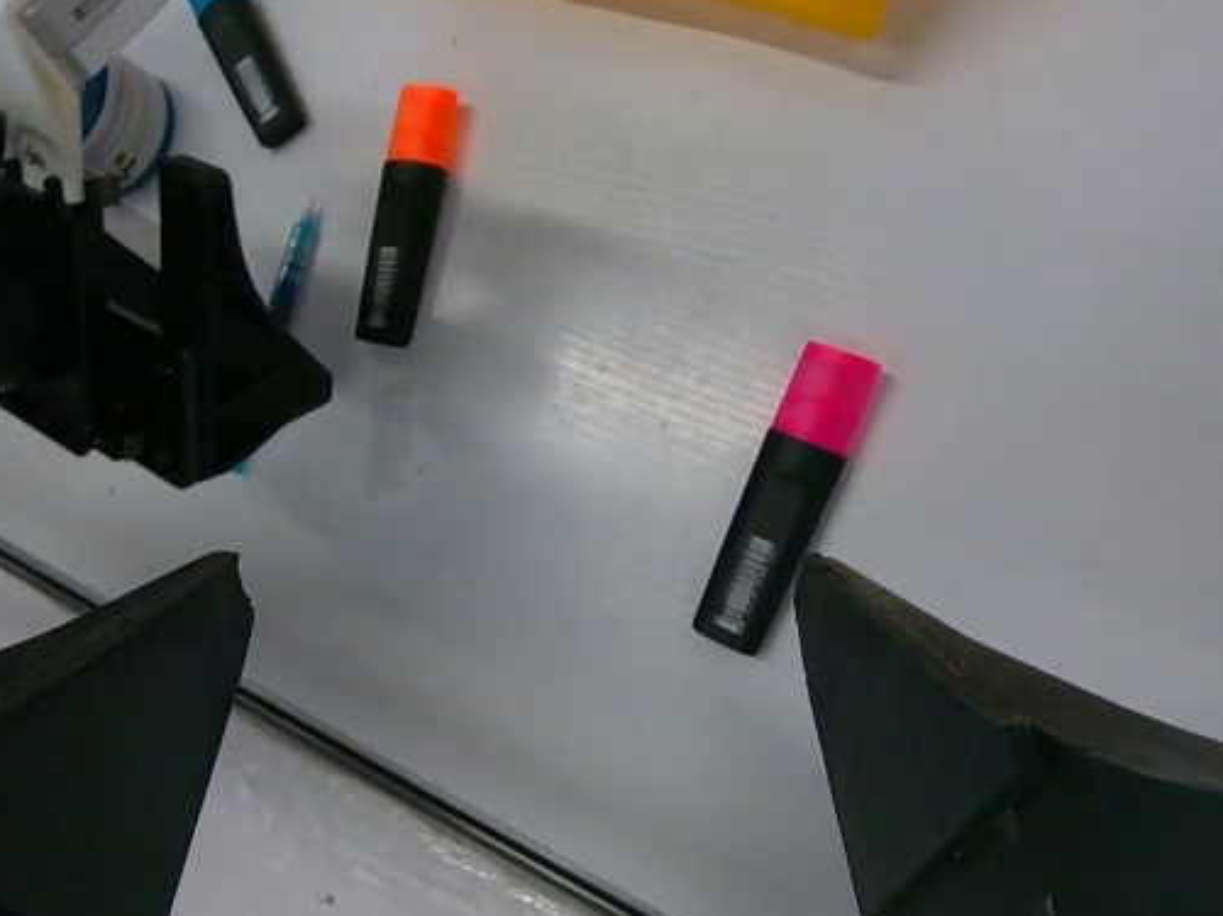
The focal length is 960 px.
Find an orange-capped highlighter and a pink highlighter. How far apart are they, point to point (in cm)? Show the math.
Orange-capped highlighter: pixel (423, 145), depth: about 37.9 cm
Pink highlighter: pixel (823, 411), depth: about 31.0 cm
Difference across the image: about 17.6 cm
Depth difference = 37.9 - 31.0 = 6.9 cm
Total distance = sqrt(difference across the image^2 + depth difference^2) = sqrt(17.6^2 + 6.9^2) = 18.9 cm
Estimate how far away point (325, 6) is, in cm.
42.3
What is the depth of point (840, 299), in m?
0.327
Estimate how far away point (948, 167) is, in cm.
31.9
